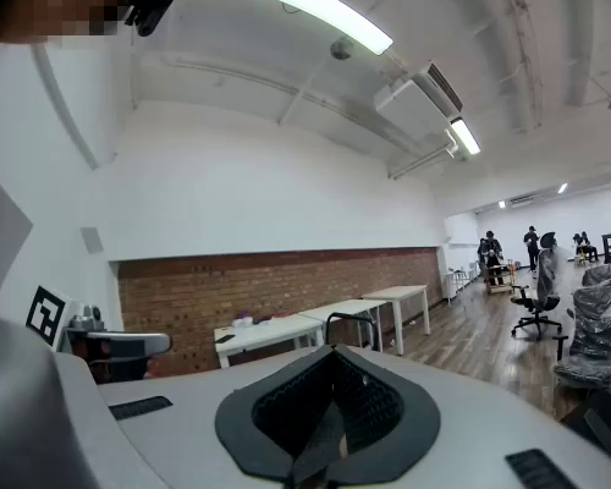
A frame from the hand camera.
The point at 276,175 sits 2.00 m from the camera.
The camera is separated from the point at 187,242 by 1.48 m.
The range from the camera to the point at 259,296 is 1.80 m.
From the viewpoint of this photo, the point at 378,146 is 2.69 m away.
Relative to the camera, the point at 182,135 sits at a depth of 1.59 m.
